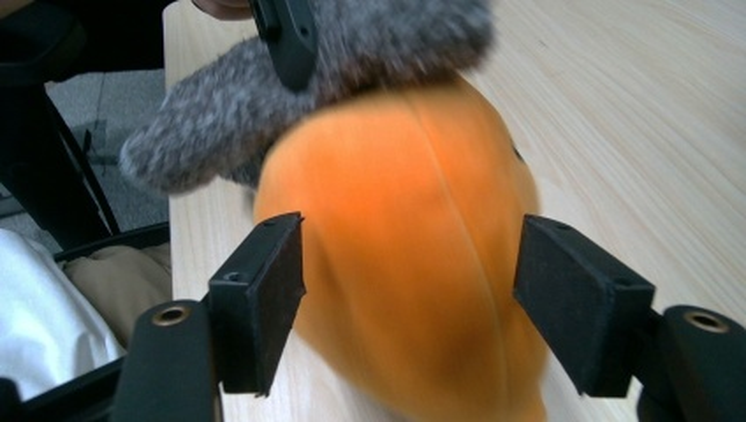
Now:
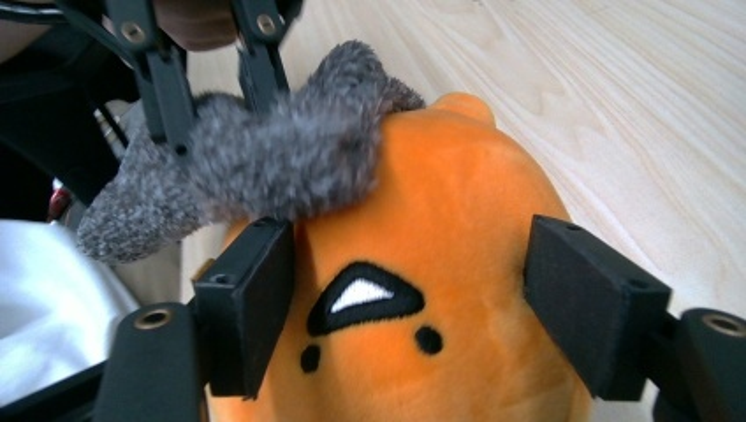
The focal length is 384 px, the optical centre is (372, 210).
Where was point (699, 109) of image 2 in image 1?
[631, 173]
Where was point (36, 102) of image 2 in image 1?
out of view
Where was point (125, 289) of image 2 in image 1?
[88, 302]
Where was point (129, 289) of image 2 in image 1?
[91, 302]
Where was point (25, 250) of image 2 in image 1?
out of view
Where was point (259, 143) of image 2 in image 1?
moved
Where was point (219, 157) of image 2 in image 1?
moved
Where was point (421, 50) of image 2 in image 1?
hidden
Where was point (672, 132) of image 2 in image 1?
[612, 191]
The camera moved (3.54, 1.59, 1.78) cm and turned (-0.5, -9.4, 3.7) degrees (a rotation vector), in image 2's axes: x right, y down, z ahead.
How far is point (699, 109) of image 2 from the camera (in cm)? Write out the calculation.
Same point in image 1: (631, 173)
Lens distortion: small
Corrected for the turn = (631, 173) rotated by (0.5, 9.4, -3.7) degrees = (732, 143)
Shift in y = 143 - 109 = 34 px
Pixels from centre = 143 - 210 = -67 px
Depth = (focal length · move down - pixels from centre · move ahead) / shift = (384 · 1.59 - (-67) · 1.78) / 34 = (610.56 - (-119.26)) / 34 = 729.82 / 34 = 21.5 cm
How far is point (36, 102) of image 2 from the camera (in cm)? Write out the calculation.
Same point in image 1: out of view, so can't triangulate
Depth ≈ 32.5 cm
